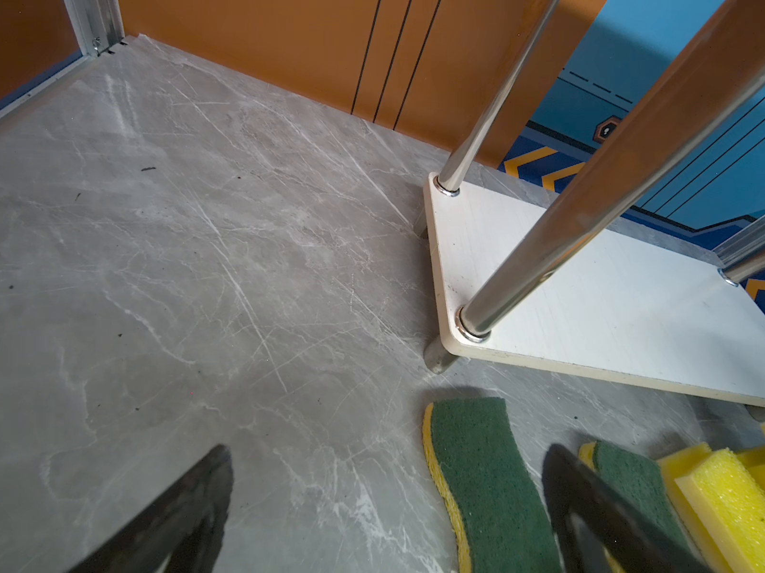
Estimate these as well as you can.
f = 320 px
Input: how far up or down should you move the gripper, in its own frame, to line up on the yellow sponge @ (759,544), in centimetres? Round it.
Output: 20 cm down
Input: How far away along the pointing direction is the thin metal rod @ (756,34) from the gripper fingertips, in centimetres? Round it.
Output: 7 cm
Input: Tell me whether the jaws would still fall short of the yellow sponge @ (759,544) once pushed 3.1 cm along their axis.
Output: yes
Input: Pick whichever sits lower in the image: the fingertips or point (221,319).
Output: the fingertips
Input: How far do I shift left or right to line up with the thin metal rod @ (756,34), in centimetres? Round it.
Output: 12 cm to the right
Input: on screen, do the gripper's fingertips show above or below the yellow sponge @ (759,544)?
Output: above
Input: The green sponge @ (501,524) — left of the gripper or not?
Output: no
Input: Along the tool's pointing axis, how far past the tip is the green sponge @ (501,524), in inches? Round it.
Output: 2 in
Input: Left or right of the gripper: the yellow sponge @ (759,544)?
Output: right
